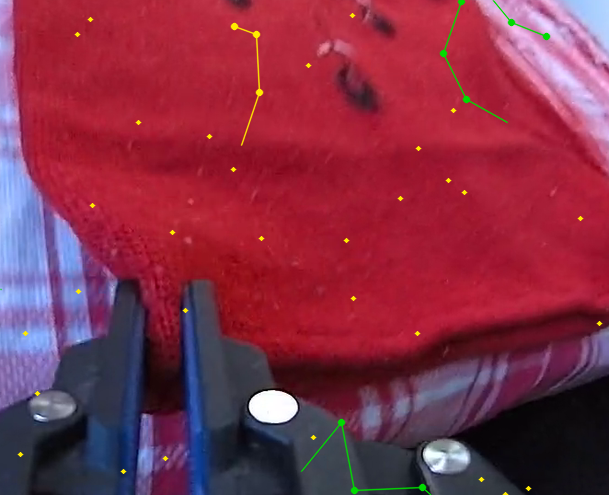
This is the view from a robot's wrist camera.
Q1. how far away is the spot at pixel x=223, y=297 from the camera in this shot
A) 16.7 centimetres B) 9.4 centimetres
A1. A)

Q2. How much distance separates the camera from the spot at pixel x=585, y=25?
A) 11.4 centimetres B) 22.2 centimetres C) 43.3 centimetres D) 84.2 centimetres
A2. D)

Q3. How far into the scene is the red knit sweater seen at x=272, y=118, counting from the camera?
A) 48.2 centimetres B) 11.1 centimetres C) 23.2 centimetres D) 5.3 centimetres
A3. C)

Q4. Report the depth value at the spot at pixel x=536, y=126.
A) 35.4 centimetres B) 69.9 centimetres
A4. A)

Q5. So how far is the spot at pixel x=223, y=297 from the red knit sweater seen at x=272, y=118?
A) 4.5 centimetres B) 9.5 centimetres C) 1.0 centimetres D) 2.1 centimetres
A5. B)

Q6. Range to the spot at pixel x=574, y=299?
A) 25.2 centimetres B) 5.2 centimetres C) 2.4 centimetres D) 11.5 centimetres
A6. A)

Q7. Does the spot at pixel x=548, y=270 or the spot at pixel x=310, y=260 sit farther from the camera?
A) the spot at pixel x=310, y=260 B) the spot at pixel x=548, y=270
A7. B)

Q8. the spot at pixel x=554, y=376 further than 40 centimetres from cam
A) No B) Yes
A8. A)

